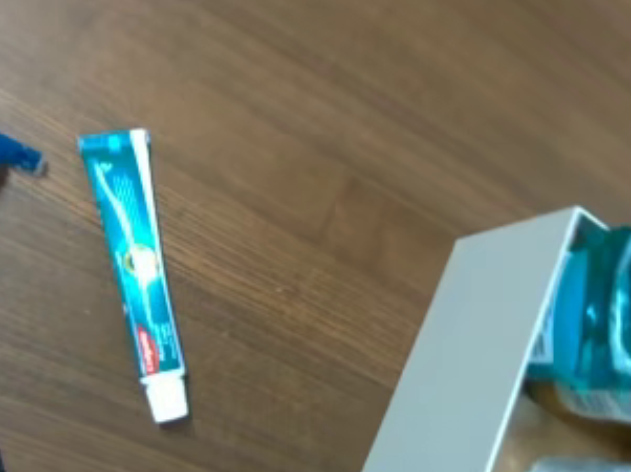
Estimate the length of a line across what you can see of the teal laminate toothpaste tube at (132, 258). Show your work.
Actual size ≈ 14.3 cm
Edges: (112, 132), (159, 422)
Size in the image = √((159 − 112)² + (422 − 132)²) = 294 px
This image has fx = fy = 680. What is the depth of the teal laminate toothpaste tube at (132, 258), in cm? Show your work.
Depth = focal length × actual size ÷ size in the image = 680 × 14.3 ÷ 294 = 33.1 cm
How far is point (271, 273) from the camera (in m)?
0.372
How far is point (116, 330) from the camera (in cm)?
33.2
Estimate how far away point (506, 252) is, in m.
0.369
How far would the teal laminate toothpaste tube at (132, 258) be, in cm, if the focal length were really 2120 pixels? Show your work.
Depth = focal length × actual size ÷ size in the image = 2120 × 14.3 ÷ 294 = 103.1 cm
